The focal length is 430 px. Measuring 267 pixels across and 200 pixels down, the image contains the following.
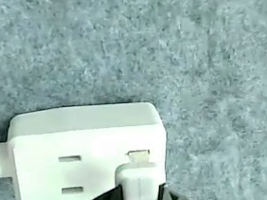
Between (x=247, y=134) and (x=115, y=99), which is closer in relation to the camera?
(x=115, y=99)

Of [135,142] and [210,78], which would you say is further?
[210,78]

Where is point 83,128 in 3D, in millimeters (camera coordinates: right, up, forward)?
(-16, -9, 134)

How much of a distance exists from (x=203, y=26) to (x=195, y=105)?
2.9 centimetres

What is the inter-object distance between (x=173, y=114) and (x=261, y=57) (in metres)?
0.039

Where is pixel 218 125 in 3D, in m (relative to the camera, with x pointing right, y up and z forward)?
(0.033, -0.010, 0.166)

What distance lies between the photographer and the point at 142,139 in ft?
0.440

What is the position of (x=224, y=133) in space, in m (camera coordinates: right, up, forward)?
(0.036, -0.013, 0.168)

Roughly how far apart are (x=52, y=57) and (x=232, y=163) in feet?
0.281

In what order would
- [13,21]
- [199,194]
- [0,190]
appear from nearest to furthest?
[13,21]
[0,190]
[199,194]

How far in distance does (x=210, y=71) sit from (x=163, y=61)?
0.019m

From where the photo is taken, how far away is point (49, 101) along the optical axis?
14.5 cm

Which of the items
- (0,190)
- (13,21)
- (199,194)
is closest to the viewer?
(13,21)

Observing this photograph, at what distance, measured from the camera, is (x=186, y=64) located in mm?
152

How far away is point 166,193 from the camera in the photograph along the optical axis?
121 mm

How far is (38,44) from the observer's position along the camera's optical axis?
137mm

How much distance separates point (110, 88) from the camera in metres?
0.148

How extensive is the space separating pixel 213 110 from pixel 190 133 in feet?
0.040

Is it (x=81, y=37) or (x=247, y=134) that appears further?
(x=247, y=134)

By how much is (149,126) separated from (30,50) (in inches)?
1.72

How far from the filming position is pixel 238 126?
0.168 m

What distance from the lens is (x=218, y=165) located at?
173 mm

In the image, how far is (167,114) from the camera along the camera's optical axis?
15.8 centimetres
